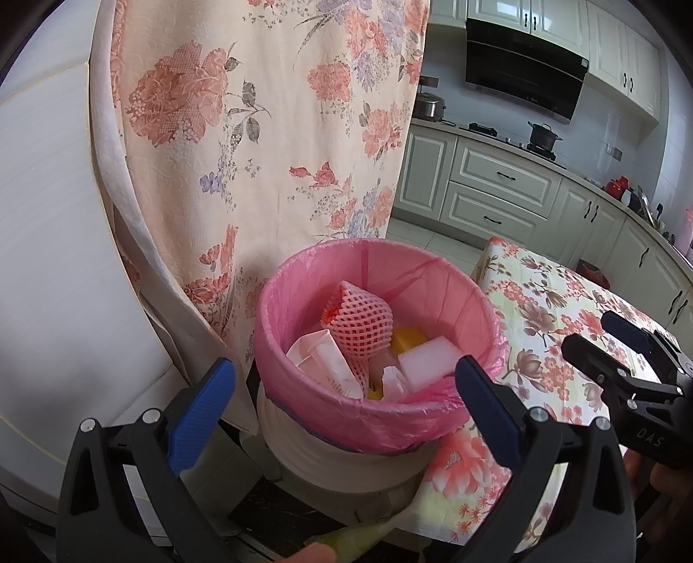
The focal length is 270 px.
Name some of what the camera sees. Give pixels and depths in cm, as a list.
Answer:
- pink bag (302,402): 19.1 cm
- white bin (346,467): 30.5 cm

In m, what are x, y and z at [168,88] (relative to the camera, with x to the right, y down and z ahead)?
(-0.141, -0.158, 0.134)

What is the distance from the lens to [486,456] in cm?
20.0

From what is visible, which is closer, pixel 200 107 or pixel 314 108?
pixel 200 107

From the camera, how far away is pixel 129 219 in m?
0.138

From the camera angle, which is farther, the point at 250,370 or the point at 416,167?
the point at 416,167

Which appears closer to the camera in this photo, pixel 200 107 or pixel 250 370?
pixel 200 107

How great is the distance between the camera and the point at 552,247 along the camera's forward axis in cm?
142.1

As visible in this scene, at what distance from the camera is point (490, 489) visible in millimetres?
171

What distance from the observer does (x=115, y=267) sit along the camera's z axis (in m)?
0.156

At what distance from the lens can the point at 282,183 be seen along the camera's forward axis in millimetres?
344

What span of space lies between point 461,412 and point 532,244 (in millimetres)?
1833

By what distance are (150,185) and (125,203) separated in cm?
5.4

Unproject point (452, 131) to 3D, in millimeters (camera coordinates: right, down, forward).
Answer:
(695, -991, 1412)

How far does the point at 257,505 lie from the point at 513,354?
77.1 centimetres

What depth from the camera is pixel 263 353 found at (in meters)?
0.207

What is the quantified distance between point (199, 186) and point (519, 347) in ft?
1.389

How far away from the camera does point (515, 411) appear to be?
6.5 cm
